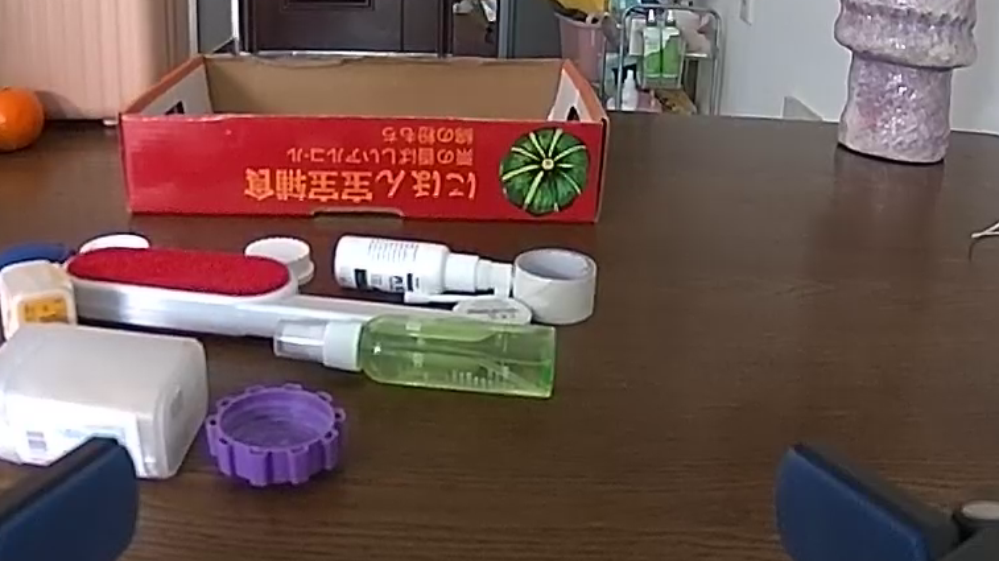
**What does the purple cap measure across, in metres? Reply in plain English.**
That'd be about 0.057 m.

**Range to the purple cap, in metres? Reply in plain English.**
Around 0.391 m.

